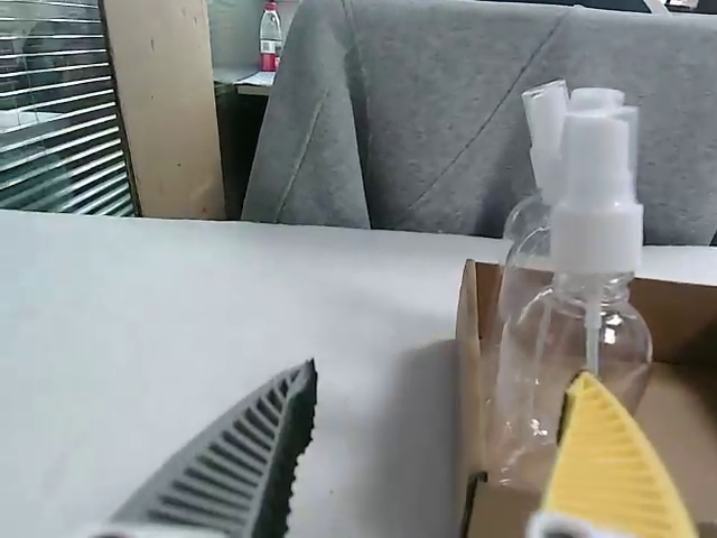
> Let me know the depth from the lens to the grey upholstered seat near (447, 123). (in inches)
18.1 in
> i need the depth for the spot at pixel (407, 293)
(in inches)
15.3 in
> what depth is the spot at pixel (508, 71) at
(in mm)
435 mm
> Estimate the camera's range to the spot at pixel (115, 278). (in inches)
15.2 in
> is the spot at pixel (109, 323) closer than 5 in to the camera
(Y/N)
N
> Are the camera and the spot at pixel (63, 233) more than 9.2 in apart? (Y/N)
Y
